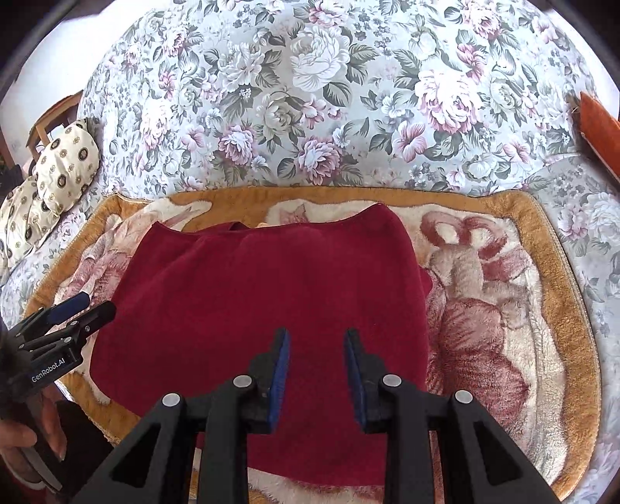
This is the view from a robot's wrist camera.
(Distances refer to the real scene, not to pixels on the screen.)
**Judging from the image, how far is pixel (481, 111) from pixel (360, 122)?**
21.4 centimetres

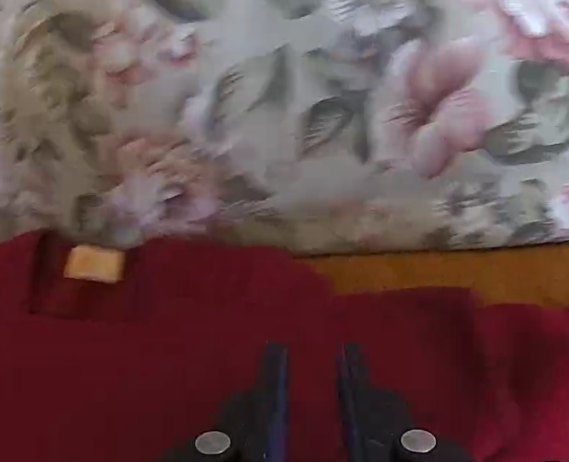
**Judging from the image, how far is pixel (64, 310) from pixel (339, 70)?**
21.0 centimetres

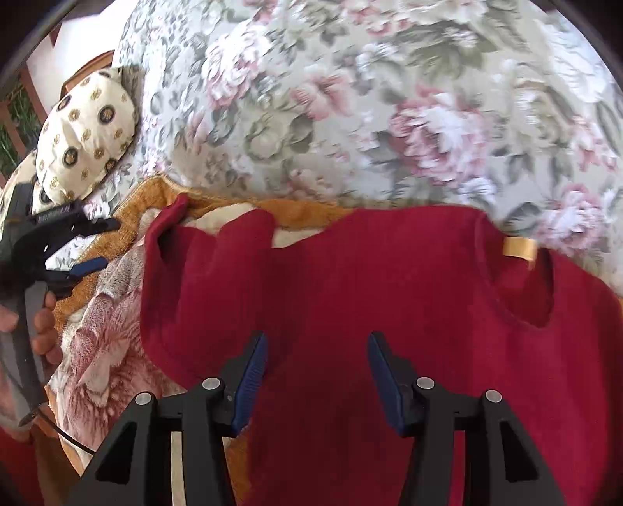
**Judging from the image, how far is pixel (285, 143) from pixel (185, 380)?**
23.6 centimetres

